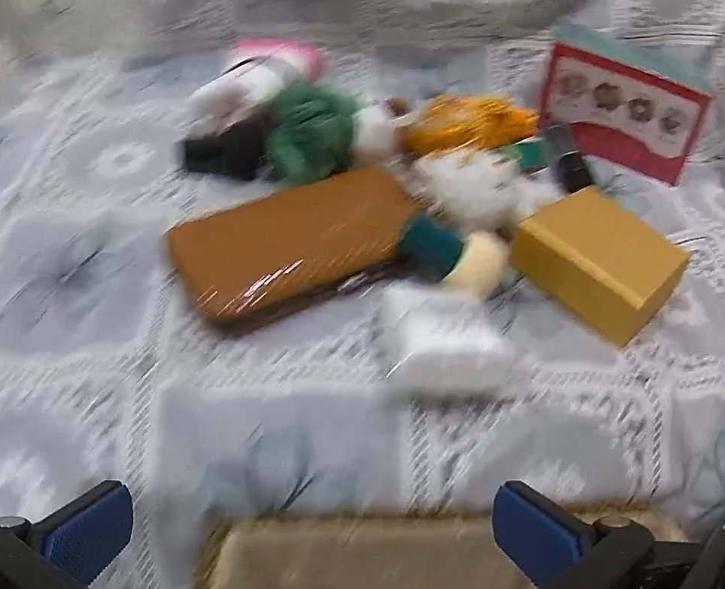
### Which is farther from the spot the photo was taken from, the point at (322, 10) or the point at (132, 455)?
The point at (322, 10).

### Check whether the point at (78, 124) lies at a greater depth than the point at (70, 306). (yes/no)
Yes.

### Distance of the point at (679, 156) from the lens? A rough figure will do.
About 41 centimetres.

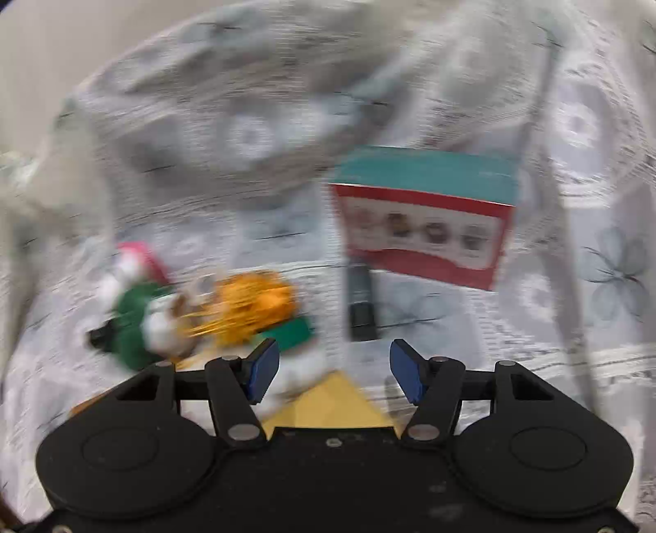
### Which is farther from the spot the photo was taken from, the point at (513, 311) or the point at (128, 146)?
The point at (128, 146).

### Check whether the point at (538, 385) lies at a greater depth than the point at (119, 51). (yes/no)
No.

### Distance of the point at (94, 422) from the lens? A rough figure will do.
About 5 centimetres.

